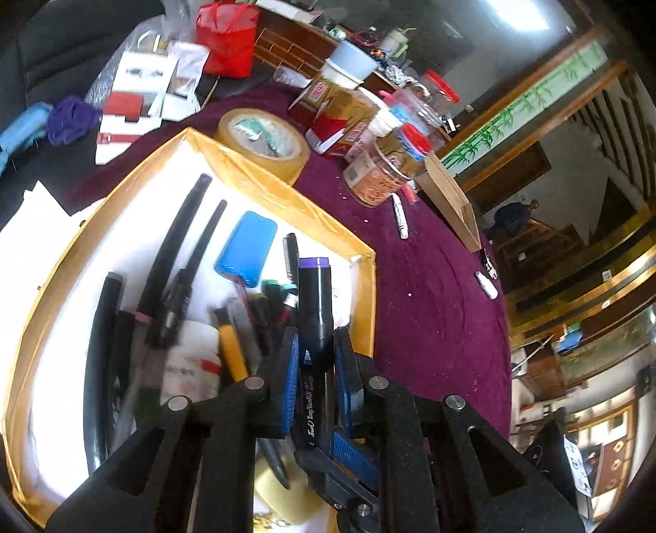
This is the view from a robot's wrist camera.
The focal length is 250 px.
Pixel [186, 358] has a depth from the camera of 121mm.
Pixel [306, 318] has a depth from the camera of 109mm.
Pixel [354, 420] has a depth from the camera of 68mm.
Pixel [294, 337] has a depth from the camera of 104mm.
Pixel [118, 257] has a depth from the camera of 135mm.
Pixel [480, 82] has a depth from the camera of 868mm.
